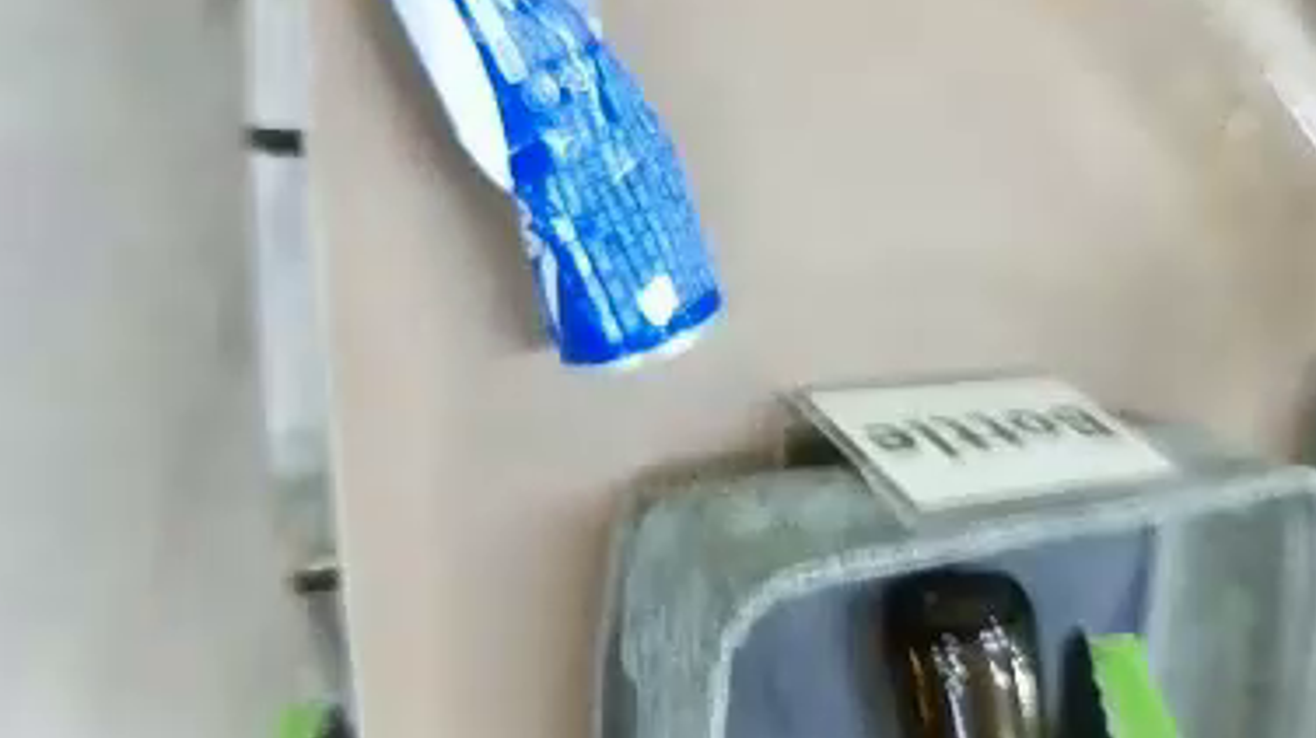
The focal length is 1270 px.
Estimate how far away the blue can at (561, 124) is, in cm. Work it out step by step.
Actual size ≈ 4.9 cm
Edges: (473, 166), (637, 88)
Apparent size = √((637 - 473)² + (166 - 88)²) = 182 px
Distance = focal length × actual size / apparent size = 1270 × 4.9 / 182 = 34.2 cm
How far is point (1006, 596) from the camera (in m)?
0.43
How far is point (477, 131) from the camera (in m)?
0.34
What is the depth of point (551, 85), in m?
0.33
